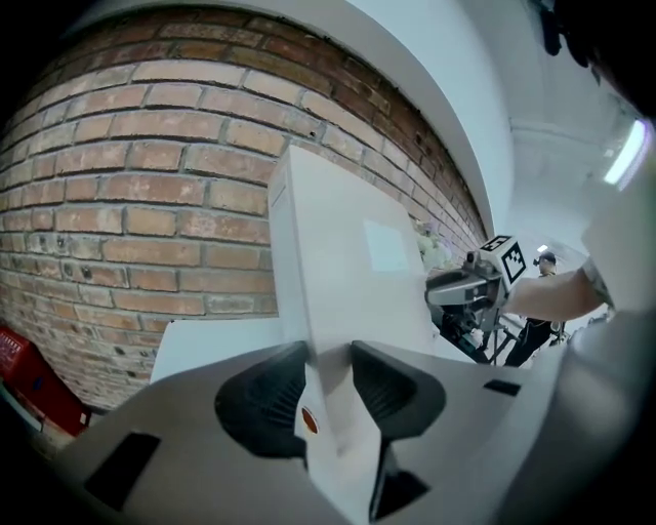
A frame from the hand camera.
From the camera's viewpoint, the closer of the point at 360,357 and the point at 320,132 is the point at 360,357.
The distance between the lens and the point at 228,143 is 213 mm.
The distance from the camera to the point at 363,227 comes out to 132 mm.
Measured from the camera, the closer of the point at 309,241 and the point at 381,395 is the point at 381,395.
In this image, the depth of the point at 224,199 is roughly 250 mm.
